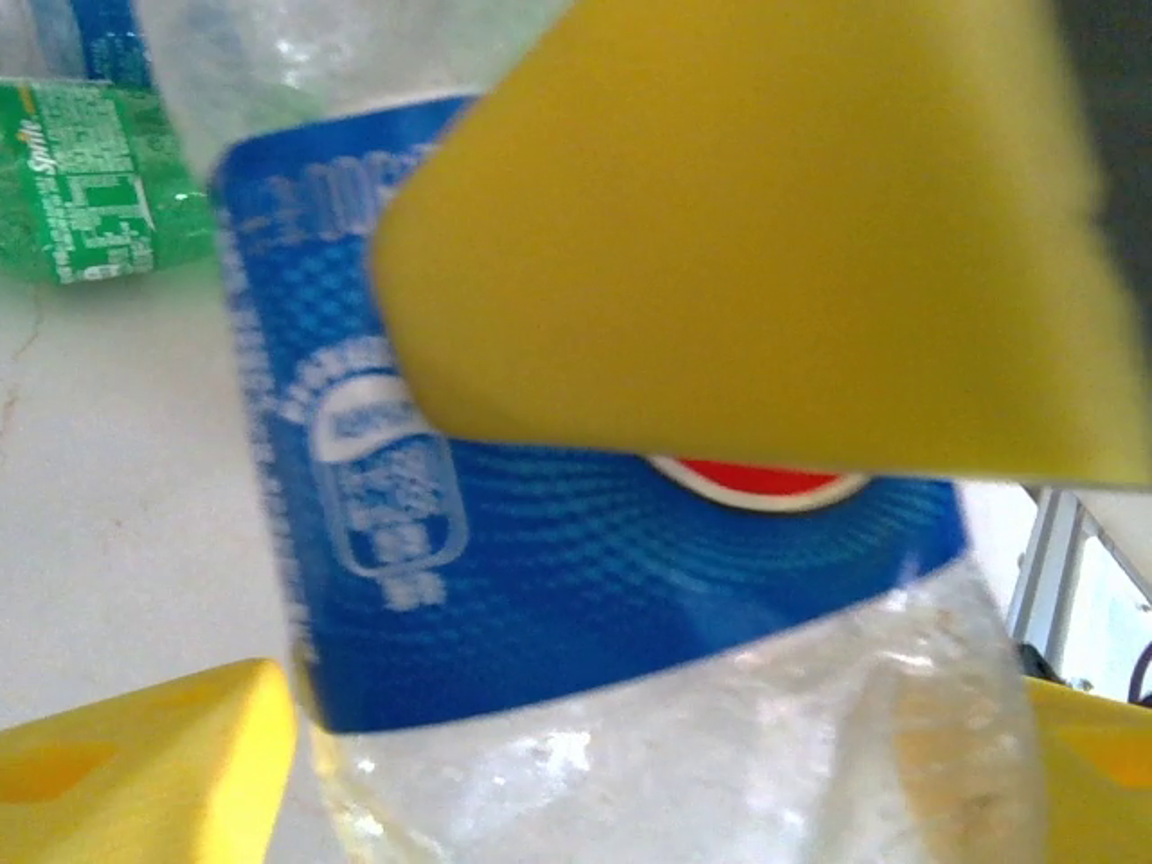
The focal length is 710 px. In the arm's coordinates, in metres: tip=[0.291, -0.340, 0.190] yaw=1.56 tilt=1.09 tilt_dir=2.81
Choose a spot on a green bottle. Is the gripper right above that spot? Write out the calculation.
Green bottle: at (90, 171)
Spot straight below the gripper: (300, 790)
Gap right in the image ≈ -0.106 m
Gap up in the image ≈ 0.157 m
Image right, in the arm's axes = (cos(yaw), sin(yaw)) = (cos(1.56), sin(1.56)) = (0.011, 1.000)
Image up, in the arm's axes = (-sin(yaw), cos(yaw)) = (-1.000, 0.011)
Move = gap right × image right + gap up × image up = -0.106 × (0.011, 1.000) + 0.157 × (-1.000, 0.011) = (-0.158, -0.104) m
New position = tip + move = (0.291, -0.340) + (-0.158, -0.104) = (0.133, -0.444) m
Distance to move = √((-0.158)² + (-0.104)²) = 0.189 m
Lined up (within 0.02 m)? 0.189 ≥ 0.02, so no
